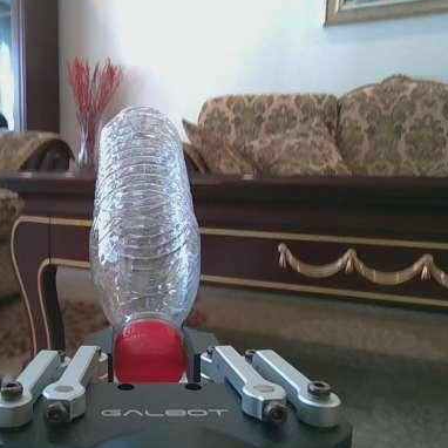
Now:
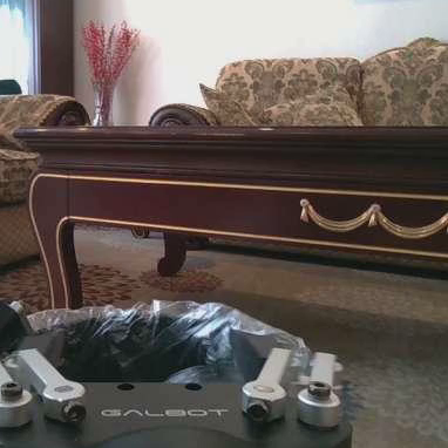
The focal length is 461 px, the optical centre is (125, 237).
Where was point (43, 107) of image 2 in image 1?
[27, 145]
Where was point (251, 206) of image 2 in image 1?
[230, 252]
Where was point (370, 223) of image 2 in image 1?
[346, 269]
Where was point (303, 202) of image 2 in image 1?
[280, 248]
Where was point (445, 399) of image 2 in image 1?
[429, 441]
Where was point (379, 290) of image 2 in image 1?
[362, 323]
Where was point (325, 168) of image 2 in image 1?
[301, 215]
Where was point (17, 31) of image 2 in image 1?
[3, 66]
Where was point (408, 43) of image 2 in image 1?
[382, 81]
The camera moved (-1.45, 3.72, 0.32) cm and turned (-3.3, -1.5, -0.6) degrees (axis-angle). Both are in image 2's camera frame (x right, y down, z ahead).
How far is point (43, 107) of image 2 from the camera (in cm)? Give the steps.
Same point in image 1: (27, 145)
Lens distortion: small
Without the rotation = (27, 145) rotated by (3.3, 1.5, 0.6) degrees = (39, 117)
Shift in y = 117 − 107 = 10 px
Pixels from centre = 117 − 237 = -120 px
Depth = (focal length × move down − pixels from centre × move ahead) / shift = (461 × 3.72 − (-120) × 0.32) / 10 = (1714.92 − (-38.4)) / 10 = 1753.32 / 10 = 175.3 cm
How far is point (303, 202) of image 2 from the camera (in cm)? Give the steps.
Same point in image 1: (280, 248)
Lens distortion: small
Without the rotation = (280, 248) rotated by (3.3, 1.5, 0.6) degrees = (294, 223)
Shift in y = 223 − 202 = 21 px
Pixels from centre = 223 − 237 = -14 px
Depth = (focal length × move down − pixels from centre × move ahead) / shift = (461 × 3.72 − (-14) × 0.32) / 21 = (1714.92 − (-4.48)) / 21 = 1719.4 / 21 = 81.9 cm
